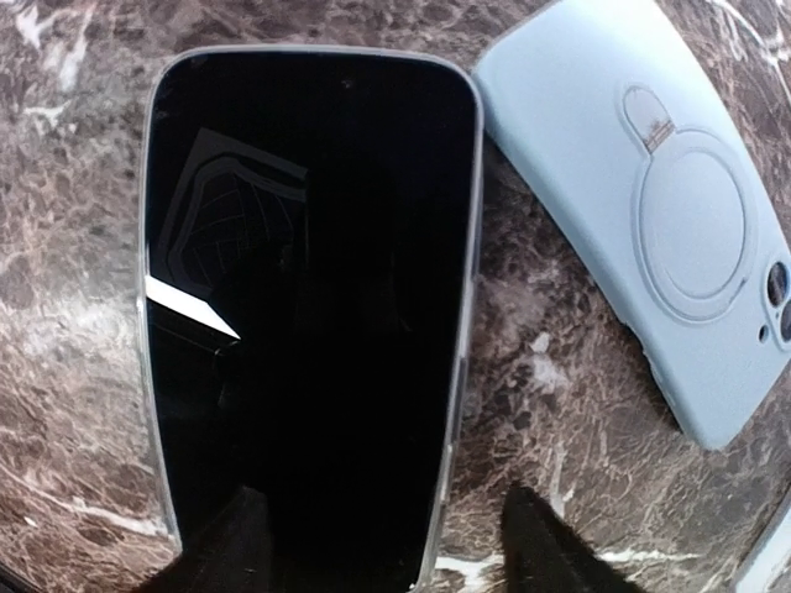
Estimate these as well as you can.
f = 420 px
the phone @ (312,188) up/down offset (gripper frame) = Up by 7.0 cm
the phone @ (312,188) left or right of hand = Left
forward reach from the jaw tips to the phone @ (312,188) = 2.9 cm
